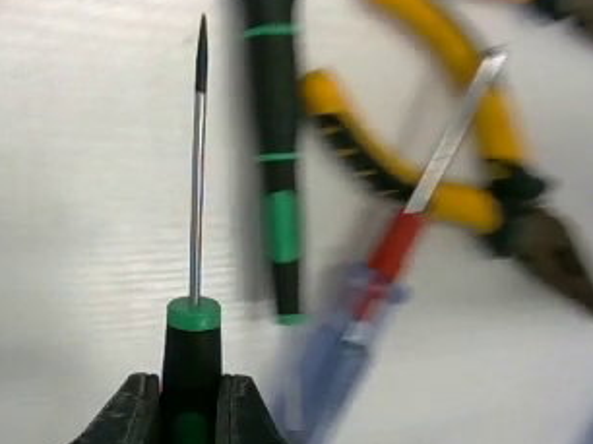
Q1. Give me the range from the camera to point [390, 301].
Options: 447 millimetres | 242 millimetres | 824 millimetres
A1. 242 millimetres

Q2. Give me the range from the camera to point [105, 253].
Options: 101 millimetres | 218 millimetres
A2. 218 millimetres

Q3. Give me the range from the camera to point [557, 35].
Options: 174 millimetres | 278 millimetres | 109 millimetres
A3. 278 millimetres

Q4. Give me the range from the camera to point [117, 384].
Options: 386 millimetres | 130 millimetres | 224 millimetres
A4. 224 millimetres

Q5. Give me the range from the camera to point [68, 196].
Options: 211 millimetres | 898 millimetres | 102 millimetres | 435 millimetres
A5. 211 millimetres

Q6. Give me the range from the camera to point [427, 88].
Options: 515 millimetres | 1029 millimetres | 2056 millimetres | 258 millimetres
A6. 258 millimetres

